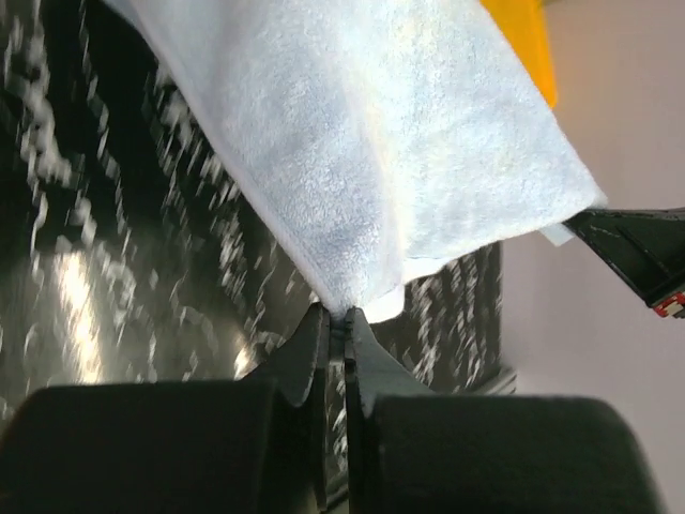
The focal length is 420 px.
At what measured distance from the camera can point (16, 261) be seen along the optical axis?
283 millimetres

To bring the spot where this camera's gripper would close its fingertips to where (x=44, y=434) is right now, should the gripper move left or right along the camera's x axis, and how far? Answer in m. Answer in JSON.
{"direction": "left", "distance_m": 0.021}

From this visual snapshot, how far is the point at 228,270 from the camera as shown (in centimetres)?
39.6

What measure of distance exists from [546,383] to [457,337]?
0.291m

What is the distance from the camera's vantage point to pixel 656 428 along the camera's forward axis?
71.7 centimetres

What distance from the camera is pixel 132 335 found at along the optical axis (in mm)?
340

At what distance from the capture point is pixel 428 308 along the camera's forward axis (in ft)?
2.114

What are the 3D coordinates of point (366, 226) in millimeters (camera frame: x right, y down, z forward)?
(9, -14, 165)

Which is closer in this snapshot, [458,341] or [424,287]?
[424,287]

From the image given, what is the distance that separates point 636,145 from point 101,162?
30.49 inches

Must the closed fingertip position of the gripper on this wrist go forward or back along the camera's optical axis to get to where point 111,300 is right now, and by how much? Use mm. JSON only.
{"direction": "forward", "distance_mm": 177}

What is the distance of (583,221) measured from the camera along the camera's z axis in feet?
1.042

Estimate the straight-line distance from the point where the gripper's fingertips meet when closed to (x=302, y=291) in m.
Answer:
0.318

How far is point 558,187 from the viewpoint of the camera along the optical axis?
0.267 m

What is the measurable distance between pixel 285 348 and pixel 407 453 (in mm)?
66

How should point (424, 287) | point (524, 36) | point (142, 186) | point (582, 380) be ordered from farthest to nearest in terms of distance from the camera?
1. point (582, 380)
2. point (524, 36)
3. point (424, 287)
4. point (142, 186)

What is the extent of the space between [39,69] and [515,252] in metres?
0.789

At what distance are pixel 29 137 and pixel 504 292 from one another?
0.781 metres

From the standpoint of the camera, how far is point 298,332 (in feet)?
0.368

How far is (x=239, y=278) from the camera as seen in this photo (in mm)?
406

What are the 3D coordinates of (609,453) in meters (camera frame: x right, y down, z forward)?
(0.020, 0.015, 0.031)

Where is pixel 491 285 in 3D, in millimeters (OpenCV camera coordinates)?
(280, 46, 789)

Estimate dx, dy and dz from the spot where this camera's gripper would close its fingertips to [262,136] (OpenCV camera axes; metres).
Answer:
(-0.031, -0.070, 0.019)

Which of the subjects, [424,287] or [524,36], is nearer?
[424,287]

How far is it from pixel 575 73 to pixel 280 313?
0.677 m

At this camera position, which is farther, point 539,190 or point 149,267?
point 149,267

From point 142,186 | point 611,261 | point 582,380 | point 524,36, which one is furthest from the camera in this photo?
point 582,380
